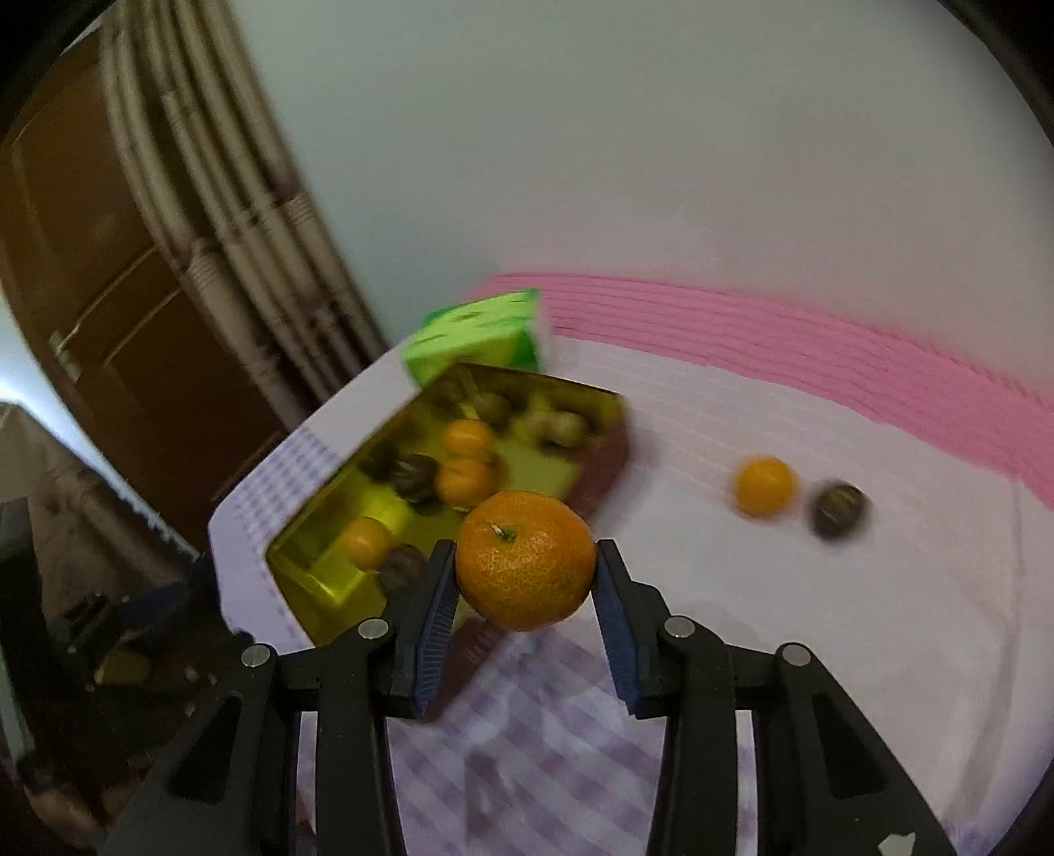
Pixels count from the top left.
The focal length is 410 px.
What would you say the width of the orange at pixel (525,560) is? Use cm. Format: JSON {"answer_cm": 3.7}
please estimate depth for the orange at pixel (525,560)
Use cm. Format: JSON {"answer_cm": 9.8}
